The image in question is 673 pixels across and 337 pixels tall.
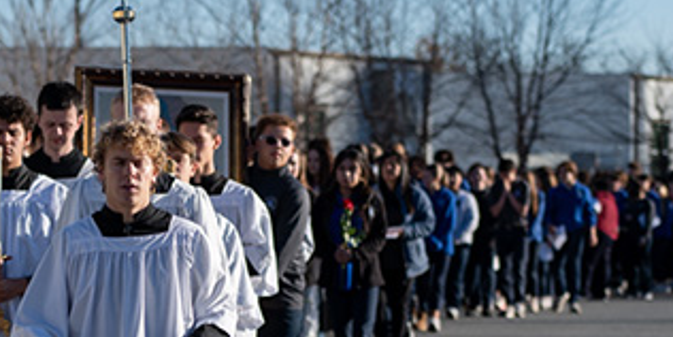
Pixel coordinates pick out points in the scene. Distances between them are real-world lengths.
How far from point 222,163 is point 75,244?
745cm

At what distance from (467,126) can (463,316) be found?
76.6 feet

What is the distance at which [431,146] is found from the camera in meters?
44.2

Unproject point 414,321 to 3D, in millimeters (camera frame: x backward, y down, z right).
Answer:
(-19782, 1739, 886)

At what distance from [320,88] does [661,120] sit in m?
16.0

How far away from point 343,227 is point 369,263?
359mm

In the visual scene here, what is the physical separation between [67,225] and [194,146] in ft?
7.42

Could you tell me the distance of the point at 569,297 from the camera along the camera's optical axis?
23.2 metres

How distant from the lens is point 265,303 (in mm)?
9928

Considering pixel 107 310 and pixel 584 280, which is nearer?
pixel 107 310

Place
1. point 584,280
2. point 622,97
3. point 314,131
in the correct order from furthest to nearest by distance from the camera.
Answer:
point 622,97, point 314,131, point 584,280

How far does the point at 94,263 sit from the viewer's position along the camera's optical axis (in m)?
5.42

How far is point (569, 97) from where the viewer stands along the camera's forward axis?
4755cm

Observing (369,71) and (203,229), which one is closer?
(203,229)

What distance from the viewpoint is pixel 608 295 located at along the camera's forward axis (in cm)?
2651

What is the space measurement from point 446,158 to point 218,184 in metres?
12.6

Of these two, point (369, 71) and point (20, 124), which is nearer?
point (20, 124)

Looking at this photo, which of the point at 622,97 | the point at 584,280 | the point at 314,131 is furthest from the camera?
the point at 622,97

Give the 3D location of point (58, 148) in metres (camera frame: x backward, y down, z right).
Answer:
(-7.64, -0.09, -1.24)

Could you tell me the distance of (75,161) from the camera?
25.3 feet

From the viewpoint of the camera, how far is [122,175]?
5.48m

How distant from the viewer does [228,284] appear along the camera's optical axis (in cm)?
567

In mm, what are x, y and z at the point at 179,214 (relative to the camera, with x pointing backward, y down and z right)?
(-6269, 167, -570)
